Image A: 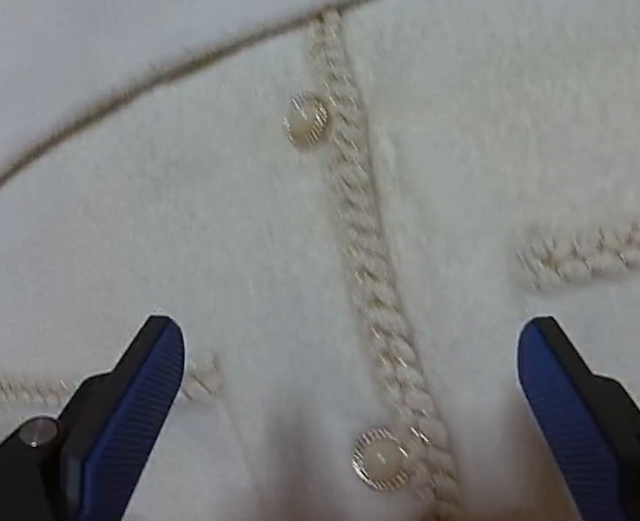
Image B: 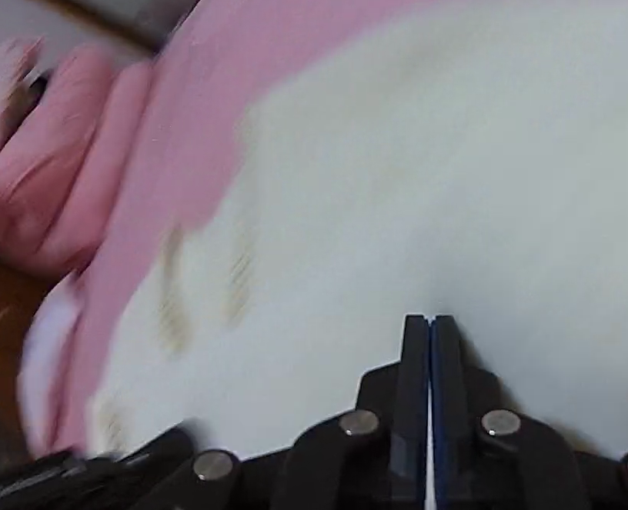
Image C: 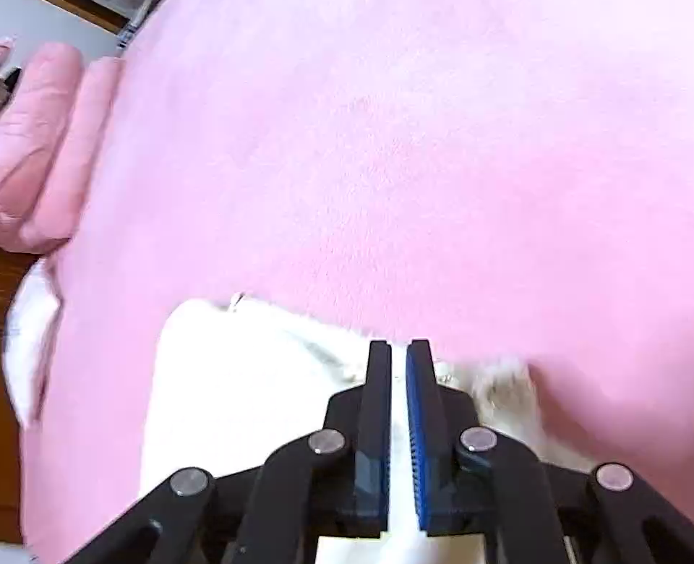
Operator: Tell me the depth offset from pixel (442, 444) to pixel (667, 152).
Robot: 3.8 cm
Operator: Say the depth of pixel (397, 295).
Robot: 19.2 cm
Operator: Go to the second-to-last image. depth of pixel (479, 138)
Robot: 14.1 cm
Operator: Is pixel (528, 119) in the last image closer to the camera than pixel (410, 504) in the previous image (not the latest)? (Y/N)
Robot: N
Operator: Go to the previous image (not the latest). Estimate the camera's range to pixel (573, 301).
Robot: 9.7 cm
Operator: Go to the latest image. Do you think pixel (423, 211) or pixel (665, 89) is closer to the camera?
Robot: pixel (665, 89)
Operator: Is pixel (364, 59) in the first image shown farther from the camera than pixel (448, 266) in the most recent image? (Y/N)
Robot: Y
